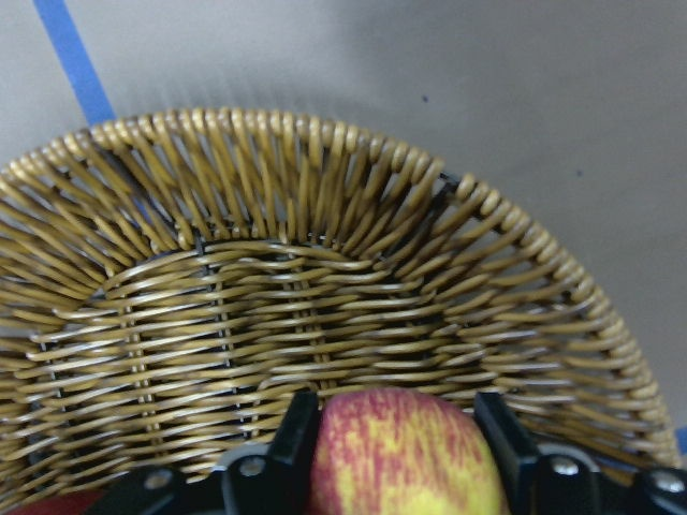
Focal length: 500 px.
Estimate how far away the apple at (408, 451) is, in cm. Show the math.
Actual size: about 4.1 cm
Opposite edges: (316, 451), (490, 451)
Apparent size = 490 - 316 = 174 px
Distance from the camera = focal length * actual size / apparent size = 500 * 4.1 / 174 = 11.8 cm
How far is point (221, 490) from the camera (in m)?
0.104
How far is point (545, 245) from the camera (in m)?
0.139
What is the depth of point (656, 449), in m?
0.142
